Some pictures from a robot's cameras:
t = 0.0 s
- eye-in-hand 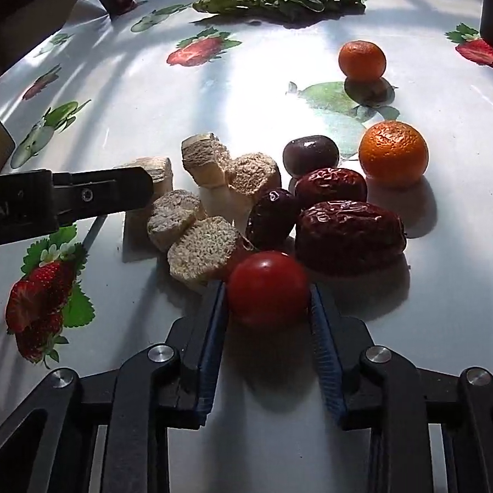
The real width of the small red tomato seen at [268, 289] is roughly 1 in.
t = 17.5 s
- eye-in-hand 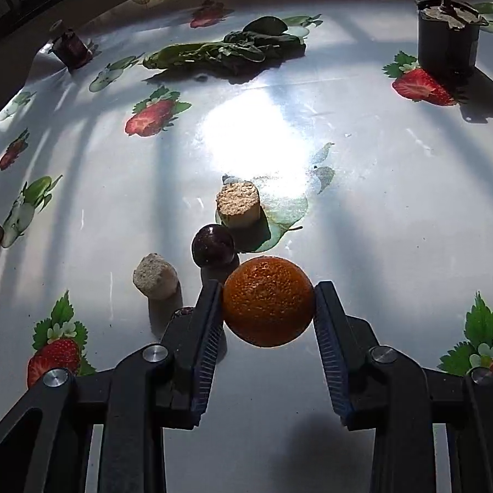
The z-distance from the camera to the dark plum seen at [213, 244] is 7 in.
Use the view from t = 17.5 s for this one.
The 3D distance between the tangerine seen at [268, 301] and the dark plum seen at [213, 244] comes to 3 in.
